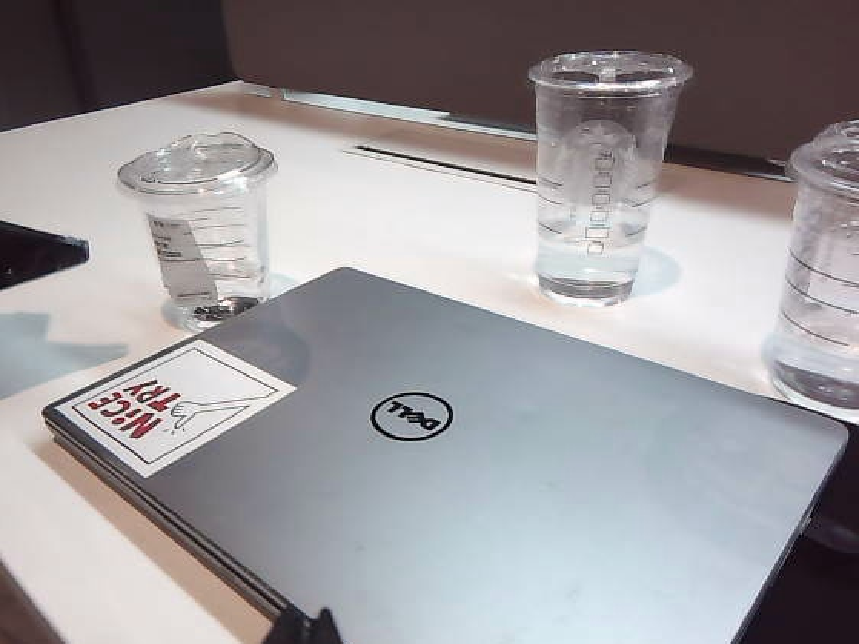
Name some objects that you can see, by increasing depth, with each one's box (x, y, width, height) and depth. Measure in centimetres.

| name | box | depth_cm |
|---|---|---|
| clear plastic cup | [765, 129, 94, 294] | 35.3 |
| clear plastic cup | [529, 51, 163, 255] | 40.3 |
| clear plastic cup | [118, 132, 159, 198] | 41.5 |

